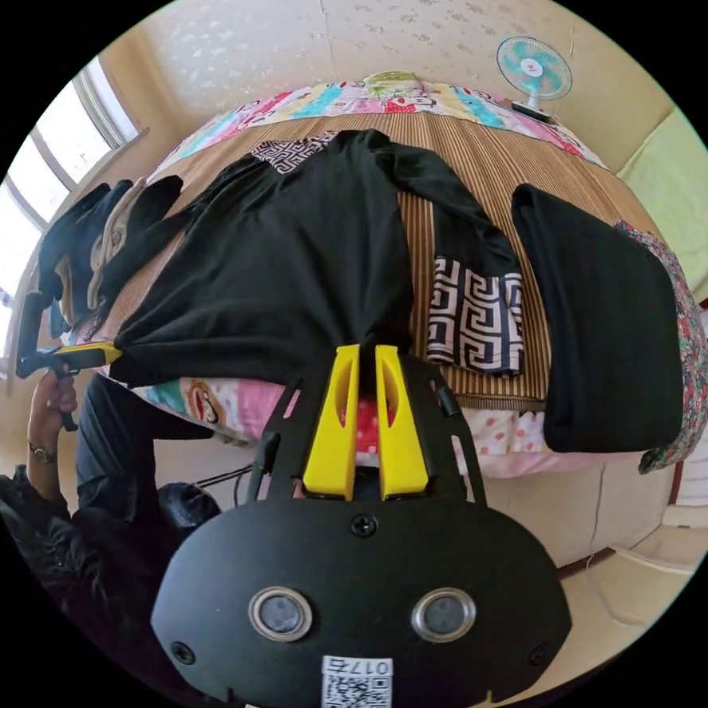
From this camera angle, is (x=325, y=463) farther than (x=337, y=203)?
No

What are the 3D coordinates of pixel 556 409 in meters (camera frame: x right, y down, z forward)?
(0.180, 0.050, 0.146)

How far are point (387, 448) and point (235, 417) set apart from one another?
0.204 metres

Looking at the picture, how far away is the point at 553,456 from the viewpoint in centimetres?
15.4

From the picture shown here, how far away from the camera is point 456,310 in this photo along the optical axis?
187mm

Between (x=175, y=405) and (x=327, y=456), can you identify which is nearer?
(x=327, y=456)

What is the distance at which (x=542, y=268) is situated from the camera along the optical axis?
18.1cm

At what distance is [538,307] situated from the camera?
7.73 inches

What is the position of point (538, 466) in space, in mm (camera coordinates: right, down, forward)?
(186, 115, 163)

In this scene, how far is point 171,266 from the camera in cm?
27.6

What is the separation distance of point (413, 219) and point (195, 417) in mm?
369

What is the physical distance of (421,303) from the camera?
0.695ft

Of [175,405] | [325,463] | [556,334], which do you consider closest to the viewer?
[325,463]

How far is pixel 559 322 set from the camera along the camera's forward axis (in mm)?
158

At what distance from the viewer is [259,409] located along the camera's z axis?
20.6 centimetres

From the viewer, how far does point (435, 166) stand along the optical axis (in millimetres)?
263

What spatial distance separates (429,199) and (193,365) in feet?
1.194

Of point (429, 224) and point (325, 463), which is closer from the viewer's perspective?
point (325, 463)

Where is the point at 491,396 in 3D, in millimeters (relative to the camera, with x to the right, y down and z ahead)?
(122, 38, 174)

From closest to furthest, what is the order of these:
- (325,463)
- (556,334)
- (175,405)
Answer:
(325,463)
(556,334)
(175,405)

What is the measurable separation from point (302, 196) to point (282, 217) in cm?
4.7

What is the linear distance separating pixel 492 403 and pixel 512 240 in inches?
8.71

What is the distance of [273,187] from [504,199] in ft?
1.253
